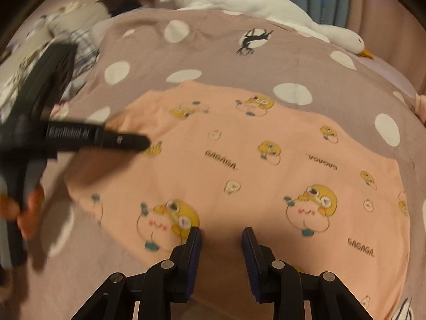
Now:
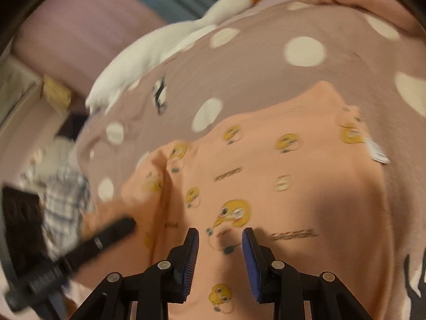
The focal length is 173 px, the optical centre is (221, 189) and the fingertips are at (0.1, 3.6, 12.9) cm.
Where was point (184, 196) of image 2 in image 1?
[255, 143]
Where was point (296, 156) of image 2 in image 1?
[373, 193]
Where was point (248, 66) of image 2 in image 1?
[347, 97]
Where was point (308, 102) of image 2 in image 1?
[383, 165]
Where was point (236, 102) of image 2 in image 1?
[324, 110]
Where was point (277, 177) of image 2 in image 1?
[366, 198]
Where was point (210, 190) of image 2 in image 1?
[298, 161]
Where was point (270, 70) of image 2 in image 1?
[360, 116]
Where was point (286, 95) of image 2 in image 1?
[367, 144]
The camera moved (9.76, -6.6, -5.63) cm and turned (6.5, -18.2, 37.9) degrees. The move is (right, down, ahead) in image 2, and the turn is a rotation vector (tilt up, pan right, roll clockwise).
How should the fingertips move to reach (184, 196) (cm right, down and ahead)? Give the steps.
In image 1: (255, 143)
Lens distortion: small
Without the rotation = (255, 143) rotated by (-6.5, 18.2, -37.9) degrees = (278, 129)
Disparity in x = 278 − 184 = 94 px
Pixels from centre = 278 − 221 = 57 px
Depth = (focal length × move right − pixels from centre × move ahead) ÷ disparity = (173 × 9.76 − 57 × (-5.63)) ÷ 94 = (1688.48 − (-320.91)) ÷ 94 = 2009.39 ÷ 94 = 21.4 cm
Right of the camera = (x − centre x) × depth ÷ focal length = (184 − 221) × 21.4 ÷ 173 = -4.6 cm
Down from the camera = (y − centre y) × depth ÷ focal length = (196 − 189) × 21.4 ÷ 173 = 0.9 cm
From the fingertips = (right, down, depth) − fingertips = (-4.6, 0.9, 21.4) − (0.1, 3.6, 12.9) = (-4.7, -2.7, 8.5) cm
Between the fingers? no
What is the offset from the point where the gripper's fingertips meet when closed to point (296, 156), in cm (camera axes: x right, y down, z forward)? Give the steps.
In image 1: (373, 193)
Lens distortion: too large to triangulate
Estimated depth ≈ 13.6 cm
Right of the camera ≈ 6.5 cm
Down from the camera ≈ -2.8 cm
From the fingertips = (right, down, depth) − fingertips = (6.5, -2.8, 13.6) − (0.1, 3.6, 12.9) = (6.4, -6.4, 0.7) cm
Between the fingers? no
